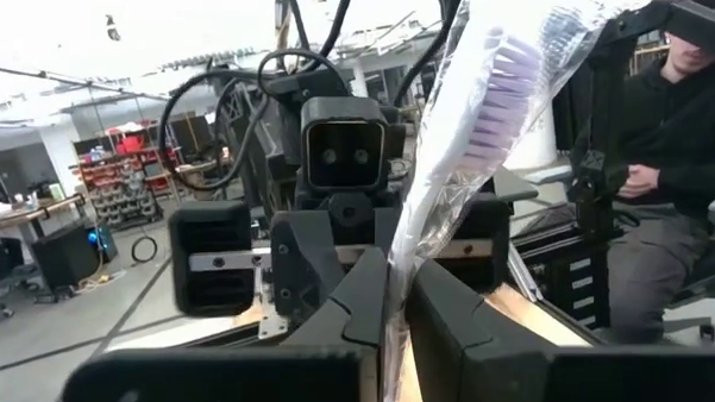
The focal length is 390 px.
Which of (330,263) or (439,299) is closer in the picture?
(439,299)

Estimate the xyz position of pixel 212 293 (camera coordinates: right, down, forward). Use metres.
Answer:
(-0.082, 0.052, 0.217)

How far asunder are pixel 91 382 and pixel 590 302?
2.911 ft

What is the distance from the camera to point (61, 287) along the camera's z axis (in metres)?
3.460

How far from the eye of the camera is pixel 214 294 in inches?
8.55

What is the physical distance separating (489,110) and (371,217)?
0.146 m

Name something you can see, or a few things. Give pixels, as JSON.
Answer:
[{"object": "clear wrapper", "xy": [475, 137]}, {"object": "seated person", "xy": [677, 161]}, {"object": "wrapped toothbrush", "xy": [394, 309]}]

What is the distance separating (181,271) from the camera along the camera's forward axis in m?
0.211

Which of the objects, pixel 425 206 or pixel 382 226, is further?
pixel 382 226

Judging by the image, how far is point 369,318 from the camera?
0.067 m

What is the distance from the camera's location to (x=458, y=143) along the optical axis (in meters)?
0.091

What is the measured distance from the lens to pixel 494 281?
0.790 feet

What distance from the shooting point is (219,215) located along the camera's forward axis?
0.695 feet

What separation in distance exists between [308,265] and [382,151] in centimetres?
8.4

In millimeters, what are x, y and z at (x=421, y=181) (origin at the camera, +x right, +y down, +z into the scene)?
(15, -5, 92)

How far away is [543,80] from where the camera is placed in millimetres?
93

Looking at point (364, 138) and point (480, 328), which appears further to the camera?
point (364, 138)

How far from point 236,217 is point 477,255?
14.6cm
